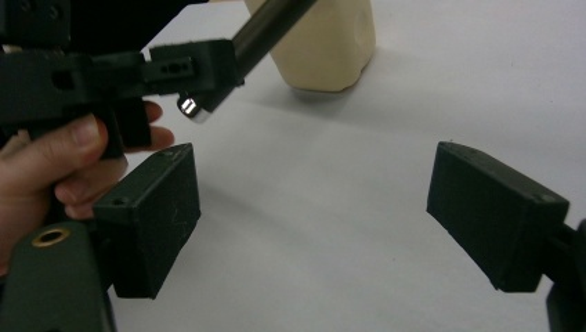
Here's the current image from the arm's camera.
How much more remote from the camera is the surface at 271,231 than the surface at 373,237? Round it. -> About 3 centimeters.
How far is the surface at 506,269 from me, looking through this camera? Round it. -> It's roughly 7 centimeters from the lens.
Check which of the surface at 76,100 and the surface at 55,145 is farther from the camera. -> The surface at 55,145 is more distant.
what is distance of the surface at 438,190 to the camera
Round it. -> That's 10 centimeters.
